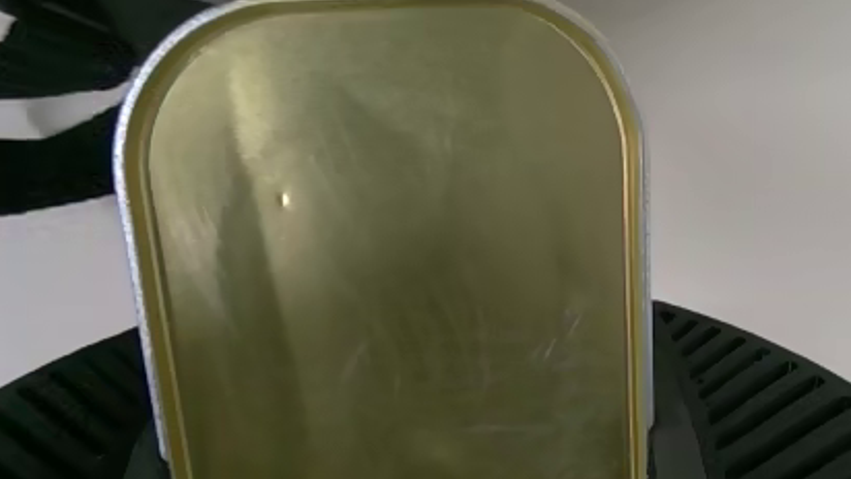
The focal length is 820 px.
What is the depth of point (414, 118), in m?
0.084
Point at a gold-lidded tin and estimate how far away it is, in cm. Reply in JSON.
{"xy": [381, 188], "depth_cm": 8.5}
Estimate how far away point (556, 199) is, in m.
0.087
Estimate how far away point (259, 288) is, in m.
0.085
